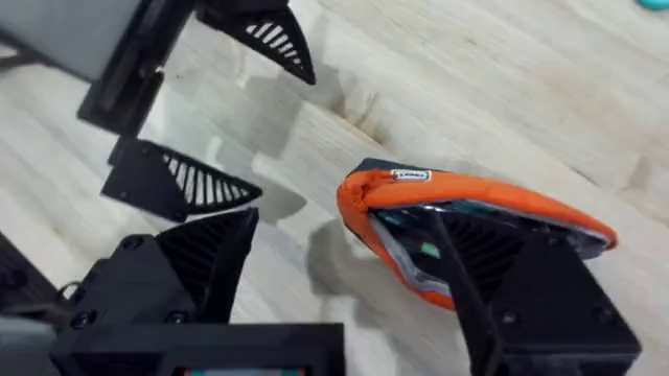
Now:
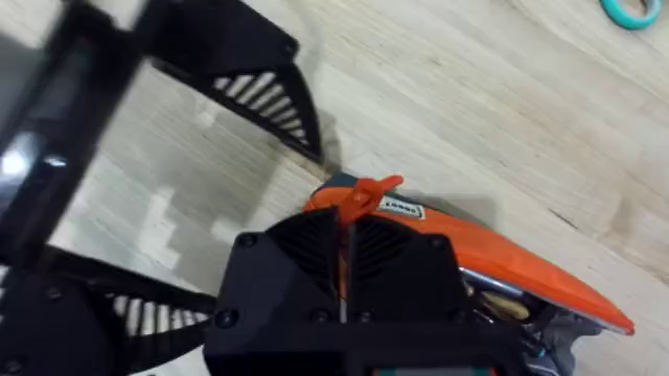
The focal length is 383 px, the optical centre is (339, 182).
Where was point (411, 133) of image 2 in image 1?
[448, 100]
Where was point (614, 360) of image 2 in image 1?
[624, 300]
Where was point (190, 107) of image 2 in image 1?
[271, 78]
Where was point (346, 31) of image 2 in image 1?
[396, 17]
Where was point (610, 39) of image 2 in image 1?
[635, 18]
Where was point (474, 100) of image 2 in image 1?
[504, 73]
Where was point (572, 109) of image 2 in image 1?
[595, 80]
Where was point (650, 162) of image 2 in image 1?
out of view
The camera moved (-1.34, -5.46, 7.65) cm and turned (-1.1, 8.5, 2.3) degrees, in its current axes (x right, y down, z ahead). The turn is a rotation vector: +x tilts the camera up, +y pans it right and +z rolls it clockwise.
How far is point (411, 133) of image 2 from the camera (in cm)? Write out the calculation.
Match in image 1: (448, 100)
Lens distortion: small
Without the rotation = (448, 100) rotated by (1.1, -8.5, -2.3) degrees = (386, 92)
Parallax in y = 92 - 133 = -41 px
Pixels from centre = 92 - 182 = -90 px
Depth = (focal length · move down - pixels from centre · move ahead) / parallax = (383 · (-5.46) - (-90) · 7.65) / (-41) = (-2091.18 - (-688.5)) / (-41) = -1402.68 / (-41) = 34.2 cm
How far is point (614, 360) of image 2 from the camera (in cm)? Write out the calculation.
Match in image 1: (624, 300)
Lens distortion: small
Without the rotation = (624, 300) rotated by (1.1, -8.5, -2.3) degrees = (547, 272)
Parallax in y = 272 - 360 = -88 px
Pixels from centre = 272 - 182 = 90 px
Depth = (focal length · move down - pixels from centre · move ahead) / parallax = (383 · (-5.46) - 90 · 7.65) / (-88) = (-2091.18 - 688.5) / (-88) = -2779.68 / (-88) = 31.6 cm
